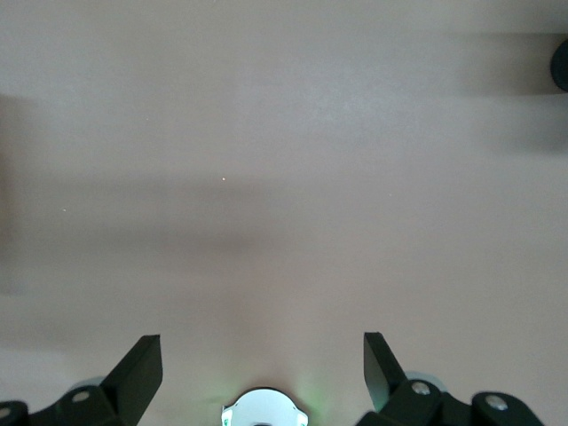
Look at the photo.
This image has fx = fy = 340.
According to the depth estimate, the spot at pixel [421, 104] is 60.7 centimeters from the camera.
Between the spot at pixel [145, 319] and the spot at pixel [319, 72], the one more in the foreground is the spot at pixel [319, 72].
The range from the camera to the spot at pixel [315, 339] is 71.8 centimeters.
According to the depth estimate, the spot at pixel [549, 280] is 68.0 centimeters from the camera.
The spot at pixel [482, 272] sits 67.8 centimeters from the camera.
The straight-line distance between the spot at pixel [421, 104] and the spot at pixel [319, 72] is 18.8 centimeters.
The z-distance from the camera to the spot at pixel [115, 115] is 61.9 centimeters.
